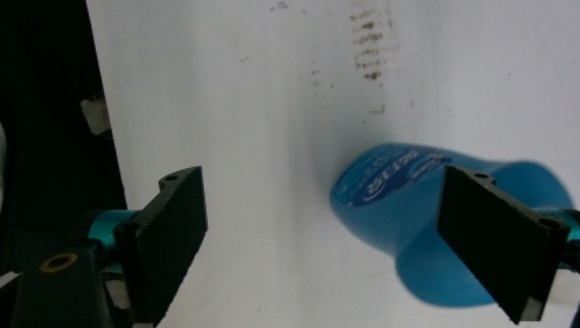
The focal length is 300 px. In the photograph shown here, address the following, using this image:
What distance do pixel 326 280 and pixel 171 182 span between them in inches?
9.64

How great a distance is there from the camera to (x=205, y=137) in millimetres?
267

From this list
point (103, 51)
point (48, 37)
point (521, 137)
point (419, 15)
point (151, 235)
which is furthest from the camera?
point (48, 37)

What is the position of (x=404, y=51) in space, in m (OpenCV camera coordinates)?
(0.108, -0.106, 0.280)

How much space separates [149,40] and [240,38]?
7.7 cm

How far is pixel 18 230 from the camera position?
0.32 m

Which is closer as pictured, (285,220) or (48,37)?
(285,220)

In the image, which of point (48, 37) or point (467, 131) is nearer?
point (467, 131)

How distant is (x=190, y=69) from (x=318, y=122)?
0.403ft

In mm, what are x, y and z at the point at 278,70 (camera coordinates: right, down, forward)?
(-10, -84, 269)

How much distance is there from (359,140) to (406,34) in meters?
0.11

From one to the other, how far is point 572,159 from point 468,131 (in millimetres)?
124

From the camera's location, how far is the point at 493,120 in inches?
11.71

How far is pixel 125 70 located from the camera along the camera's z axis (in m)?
0.25

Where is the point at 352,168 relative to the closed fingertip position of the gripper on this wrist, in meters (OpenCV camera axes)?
(0.048, -0.002, 0.159)

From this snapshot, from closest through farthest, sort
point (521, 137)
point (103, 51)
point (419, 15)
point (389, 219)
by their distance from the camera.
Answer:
1. point (389, 219)
2. point (103, 51)
3. point (419, 15)
4. point (521, 137)

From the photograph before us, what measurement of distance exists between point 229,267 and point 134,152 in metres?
0.14

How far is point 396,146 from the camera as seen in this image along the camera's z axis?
10.38 inches

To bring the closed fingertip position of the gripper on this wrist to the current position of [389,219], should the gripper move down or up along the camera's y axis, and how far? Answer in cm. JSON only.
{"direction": "down", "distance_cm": 2.8}

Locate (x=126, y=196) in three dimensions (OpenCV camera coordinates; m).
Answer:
(-0.146, 0.029, 0.264)

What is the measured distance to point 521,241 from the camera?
0.07m

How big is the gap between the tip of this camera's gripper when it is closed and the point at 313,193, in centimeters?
17.3

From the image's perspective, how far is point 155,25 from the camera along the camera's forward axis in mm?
253

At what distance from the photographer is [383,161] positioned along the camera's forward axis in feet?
0.76

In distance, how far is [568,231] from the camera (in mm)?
62

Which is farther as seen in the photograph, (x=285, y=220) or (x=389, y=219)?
(x=285, y=220)

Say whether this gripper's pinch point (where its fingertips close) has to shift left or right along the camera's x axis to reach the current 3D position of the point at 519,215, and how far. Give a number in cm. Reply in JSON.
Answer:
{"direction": "right", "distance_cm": 4.5}
